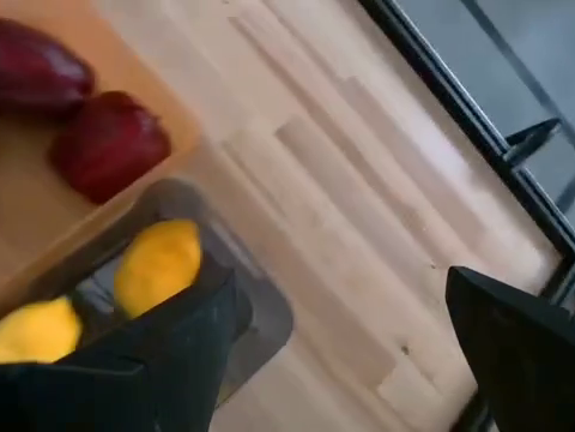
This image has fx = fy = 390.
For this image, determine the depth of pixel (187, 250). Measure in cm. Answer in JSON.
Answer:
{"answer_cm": 28.5}
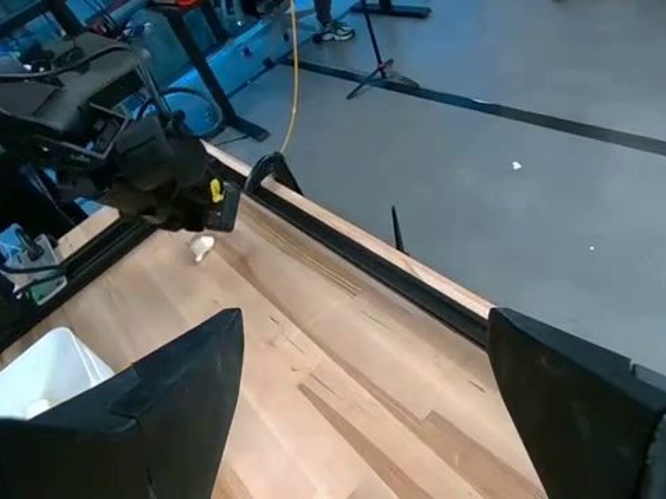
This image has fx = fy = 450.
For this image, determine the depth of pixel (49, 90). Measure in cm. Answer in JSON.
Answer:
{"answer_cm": 43.0}
